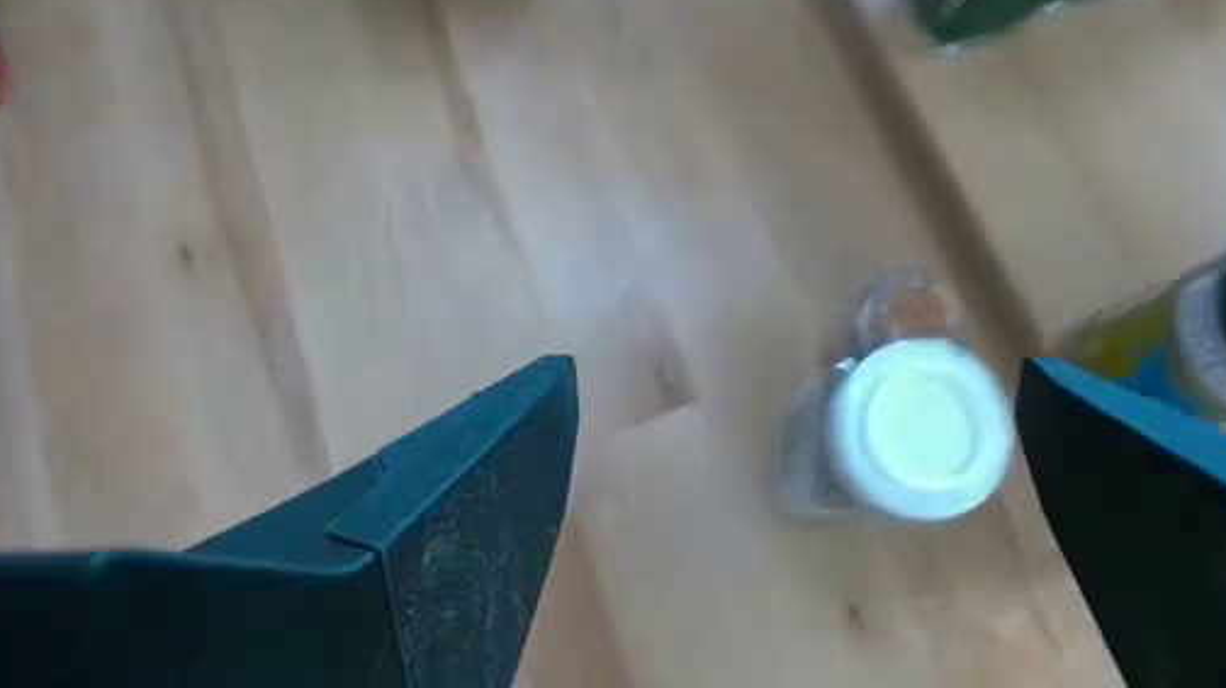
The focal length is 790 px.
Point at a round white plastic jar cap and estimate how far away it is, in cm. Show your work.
Location: (920, 431)
Edges: (920, 341), (920, 519)
Span in the image = 519 - 341 = 178 px
Actual span ≈ 4.4 cm
Distance from the camera = focal length × actual span / span in the image = 790 × 4.4 / 178 = 19.5 cm
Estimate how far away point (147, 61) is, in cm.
31.9
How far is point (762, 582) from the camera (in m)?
0.281
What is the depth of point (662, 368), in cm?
30.2
